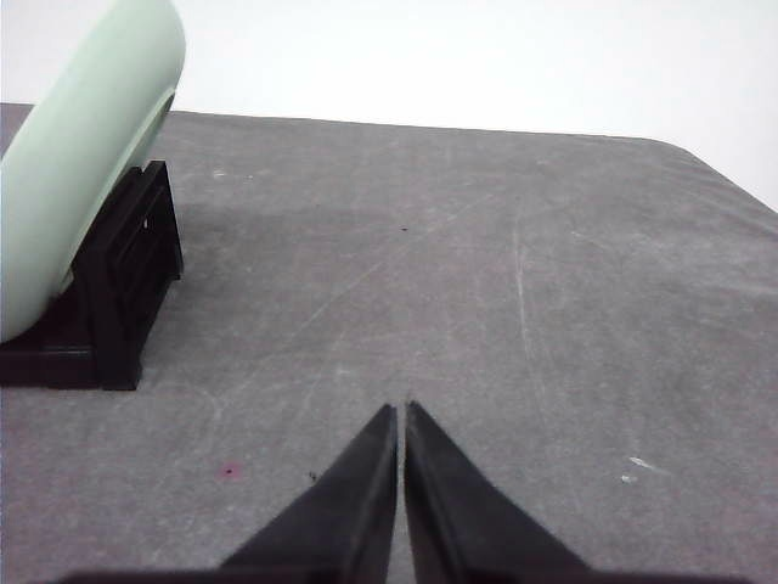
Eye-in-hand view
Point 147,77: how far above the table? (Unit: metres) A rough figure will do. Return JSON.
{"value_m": 0.15}

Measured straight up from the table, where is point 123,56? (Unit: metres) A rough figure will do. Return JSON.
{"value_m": 0.16}

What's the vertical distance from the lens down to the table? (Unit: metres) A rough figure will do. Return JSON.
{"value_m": 0.21}

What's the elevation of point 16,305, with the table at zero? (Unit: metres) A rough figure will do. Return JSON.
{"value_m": 0.07}

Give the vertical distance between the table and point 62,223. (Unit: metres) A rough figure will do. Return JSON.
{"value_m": 0.10}

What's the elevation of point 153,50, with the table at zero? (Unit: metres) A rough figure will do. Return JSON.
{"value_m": 0.16}

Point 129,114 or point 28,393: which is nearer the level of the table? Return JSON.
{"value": "point 28,393"}

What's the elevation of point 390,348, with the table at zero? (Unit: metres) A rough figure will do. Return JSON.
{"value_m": 0.00}

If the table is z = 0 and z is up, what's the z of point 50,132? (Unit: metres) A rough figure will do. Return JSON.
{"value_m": 0.14}

